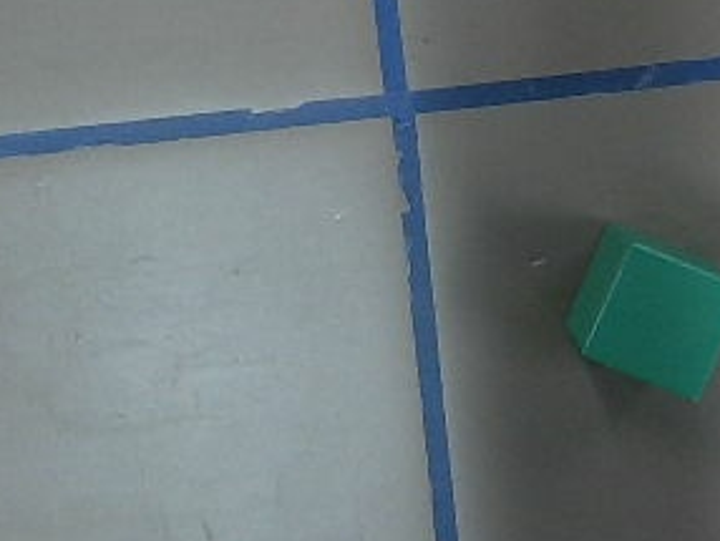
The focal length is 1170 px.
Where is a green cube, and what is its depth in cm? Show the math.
Location: (655, 310)
Edges: (628, 373), (680, 253)
Size in pixels = √((680 − 628)² + (373 − 253)²) = 131 px
Real size ≈ 5.1 cm
Distance from the camera = focal length × real size / size in pixels = 1170 × 5.1 / 131 = 45.5 cm
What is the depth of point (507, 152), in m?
0.49
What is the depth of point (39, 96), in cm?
49.9
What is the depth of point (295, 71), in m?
0.49
